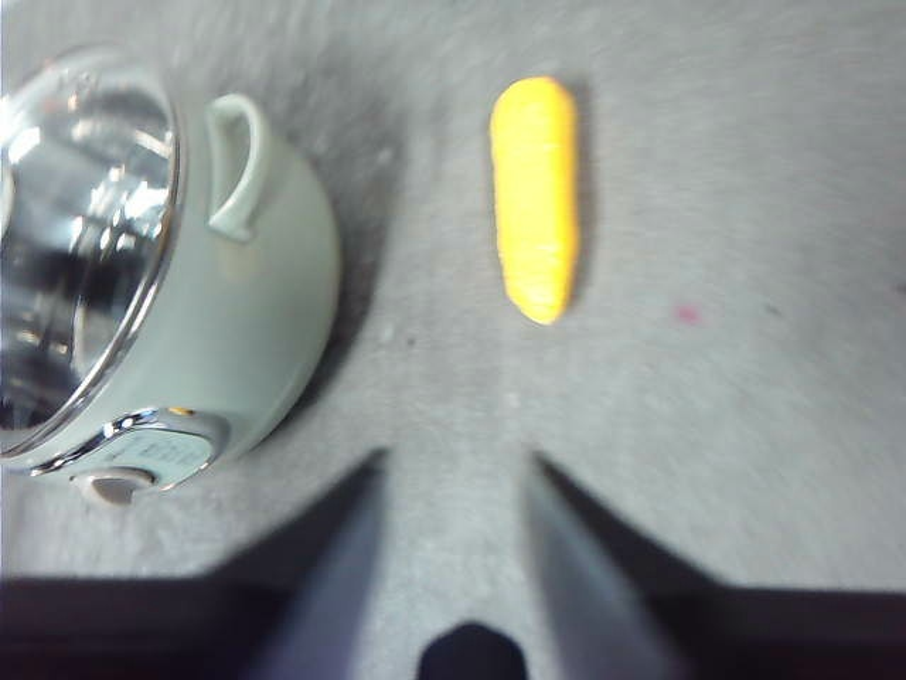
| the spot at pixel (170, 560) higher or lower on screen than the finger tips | lower |
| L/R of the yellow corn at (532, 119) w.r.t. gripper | right |
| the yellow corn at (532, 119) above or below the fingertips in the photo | above |
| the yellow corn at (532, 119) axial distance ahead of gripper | 9.9 in |
